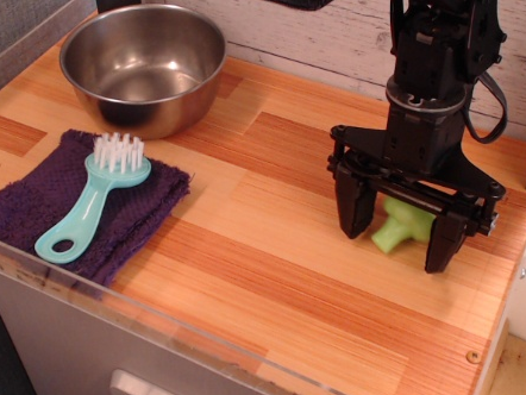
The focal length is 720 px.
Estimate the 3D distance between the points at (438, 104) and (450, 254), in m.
0.091
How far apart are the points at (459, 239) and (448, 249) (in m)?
0.009
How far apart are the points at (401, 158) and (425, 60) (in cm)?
6.1
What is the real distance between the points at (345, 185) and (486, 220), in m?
0.081
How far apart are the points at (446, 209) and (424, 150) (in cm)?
3.9
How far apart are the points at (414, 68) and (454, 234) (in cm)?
9.6
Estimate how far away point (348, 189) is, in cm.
42.3
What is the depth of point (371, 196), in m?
0.446
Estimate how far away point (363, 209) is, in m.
0.443
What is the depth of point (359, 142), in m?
0.413
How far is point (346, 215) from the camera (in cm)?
43.6
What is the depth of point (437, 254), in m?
0.407
